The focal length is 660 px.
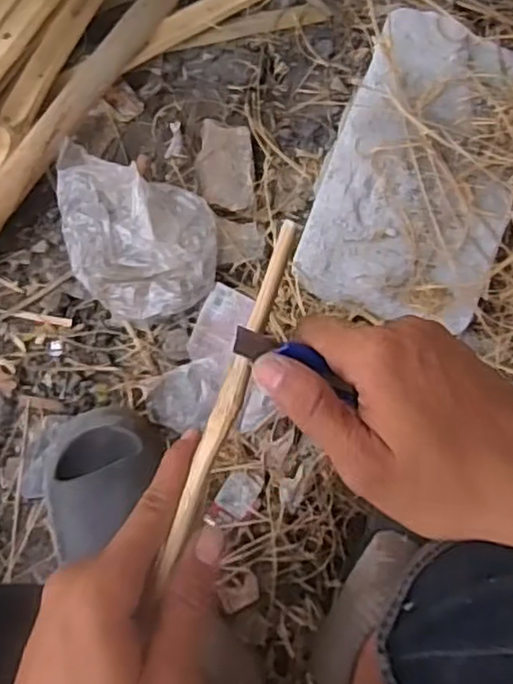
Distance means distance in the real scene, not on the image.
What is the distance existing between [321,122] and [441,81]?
158mm

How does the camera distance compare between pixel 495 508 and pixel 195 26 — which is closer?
pixel 495 508

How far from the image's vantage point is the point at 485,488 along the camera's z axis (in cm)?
28.7

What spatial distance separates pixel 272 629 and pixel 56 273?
428 millimetres

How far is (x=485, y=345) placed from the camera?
0.730 metres

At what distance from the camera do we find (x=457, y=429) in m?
0.289

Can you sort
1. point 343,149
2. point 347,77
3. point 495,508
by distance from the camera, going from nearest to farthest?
point 495,508, point 343,149, point 347,77

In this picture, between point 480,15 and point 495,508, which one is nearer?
point 495,508

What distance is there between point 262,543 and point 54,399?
26.1 centimetres

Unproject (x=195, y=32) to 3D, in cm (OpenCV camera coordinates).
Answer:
(-7.5, -38.5, 75.9)

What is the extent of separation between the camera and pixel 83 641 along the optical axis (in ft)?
0.994

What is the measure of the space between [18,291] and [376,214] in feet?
1.331

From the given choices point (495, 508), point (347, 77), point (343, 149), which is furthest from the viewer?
point (347, 77)

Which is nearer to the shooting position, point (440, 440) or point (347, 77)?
point (440, 440)

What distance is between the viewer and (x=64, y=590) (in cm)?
31.6

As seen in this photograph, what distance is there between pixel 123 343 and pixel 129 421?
0.096 m

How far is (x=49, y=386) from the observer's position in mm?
722

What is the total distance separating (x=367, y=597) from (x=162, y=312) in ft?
1.098

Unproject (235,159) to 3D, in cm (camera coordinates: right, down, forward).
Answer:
(-2.5, -21.7, 74.9)

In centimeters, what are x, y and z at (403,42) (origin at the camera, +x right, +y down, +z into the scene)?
(16.8, -34.0, 70.1)

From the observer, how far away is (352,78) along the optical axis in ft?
2.605

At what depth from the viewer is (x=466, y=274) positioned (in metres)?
0.689

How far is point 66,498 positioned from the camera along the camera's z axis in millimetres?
693
